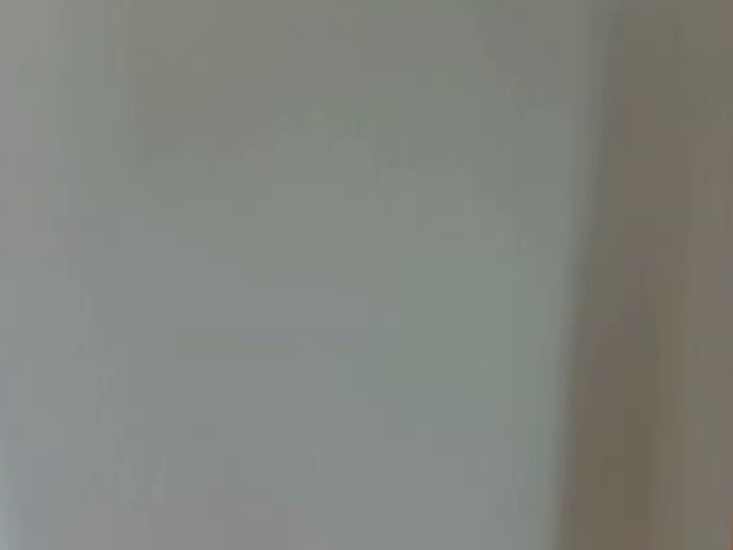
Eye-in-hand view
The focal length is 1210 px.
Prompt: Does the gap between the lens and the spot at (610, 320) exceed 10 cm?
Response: yes

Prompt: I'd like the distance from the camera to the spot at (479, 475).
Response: 24.2 cm

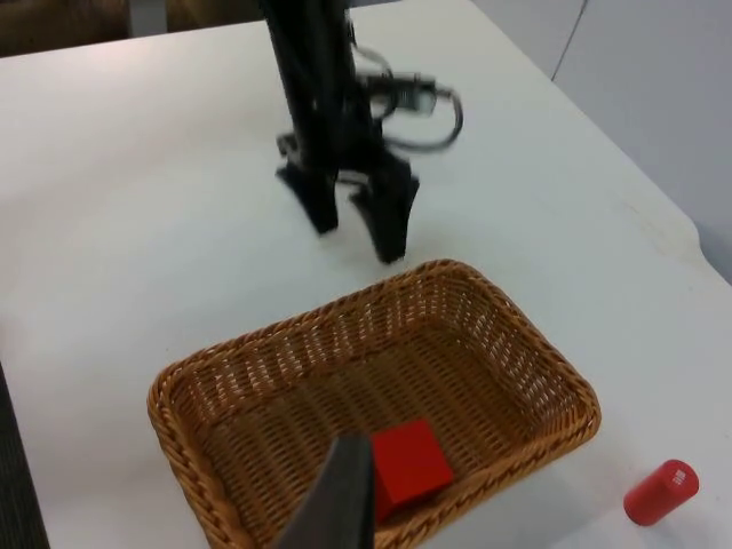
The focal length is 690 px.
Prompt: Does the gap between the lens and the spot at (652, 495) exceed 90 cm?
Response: no

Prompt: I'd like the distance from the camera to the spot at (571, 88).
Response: 91.4 cm

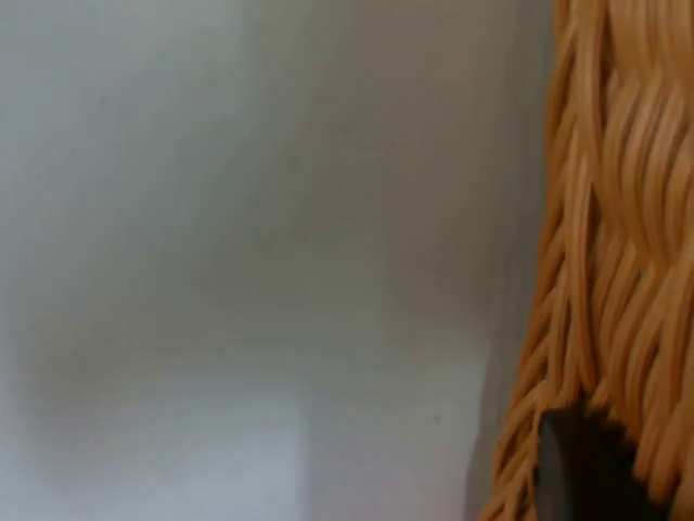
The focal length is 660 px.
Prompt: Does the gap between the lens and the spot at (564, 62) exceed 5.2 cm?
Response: yes

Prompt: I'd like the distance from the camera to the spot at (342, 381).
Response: 13.3 cm

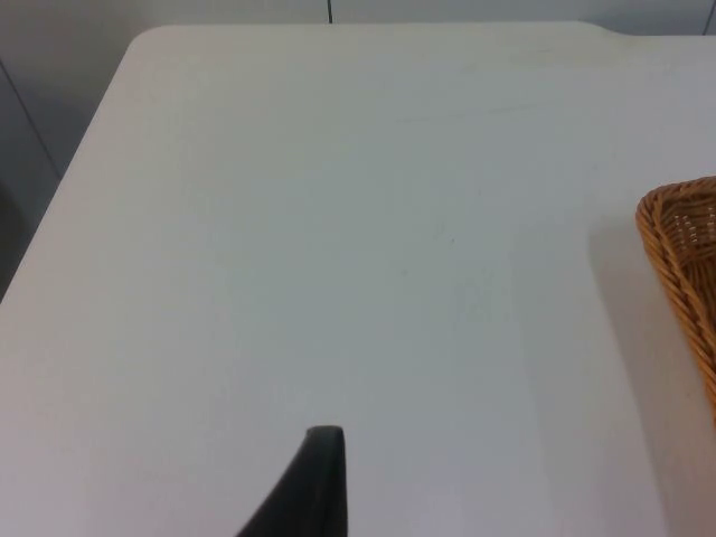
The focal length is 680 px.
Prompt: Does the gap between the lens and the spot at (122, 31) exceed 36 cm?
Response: yes

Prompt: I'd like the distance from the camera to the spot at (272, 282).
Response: 53.1 cm

